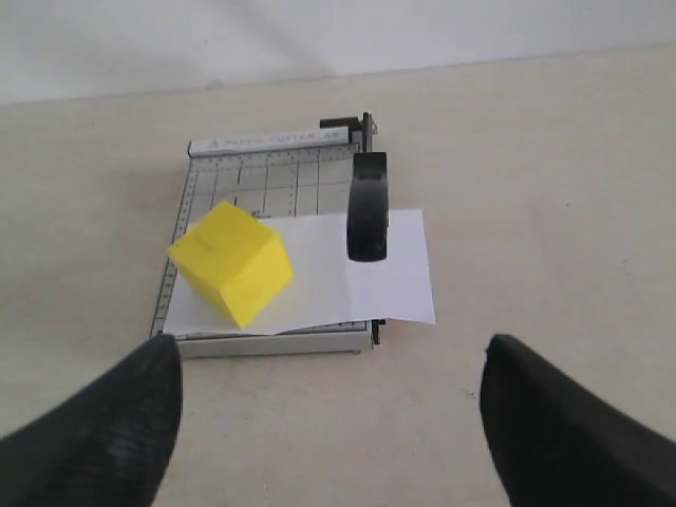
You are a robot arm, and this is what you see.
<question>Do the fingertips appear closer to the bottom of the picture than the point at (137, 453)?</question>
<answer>no</answer>
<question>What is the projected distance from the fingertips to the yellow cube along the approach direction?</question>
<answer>24.5 centimetres</answer>
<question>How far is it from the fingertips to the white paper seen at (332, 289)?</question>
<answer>29.4 centimetres</answer>
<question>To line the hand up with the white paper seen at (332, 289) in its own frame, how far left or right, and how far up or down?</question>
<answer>0.2 centimetres to the right, 11.3 centimetres down</answer>
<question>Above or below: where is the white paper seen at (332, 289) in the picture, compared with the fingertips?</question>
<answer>above</answer>
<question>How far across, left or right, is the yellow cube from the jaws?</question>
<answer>7.1 centimetres to the left</answer>
